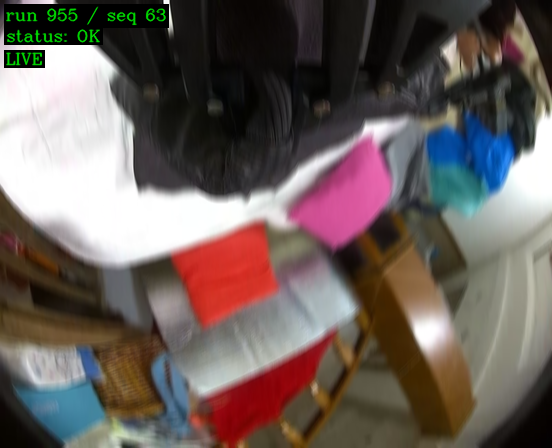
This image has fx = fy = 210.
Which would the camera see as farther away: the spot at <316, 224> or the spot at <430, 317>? The spot at <430, 317>
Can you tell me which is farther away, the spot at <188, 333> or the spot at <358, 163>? The spot at <188, 333>
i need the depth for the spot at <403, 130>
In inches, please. 28.0in
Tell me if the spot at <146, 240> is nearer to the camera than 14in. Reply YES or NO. NO
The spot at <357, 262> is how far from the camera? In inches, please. 42.7in
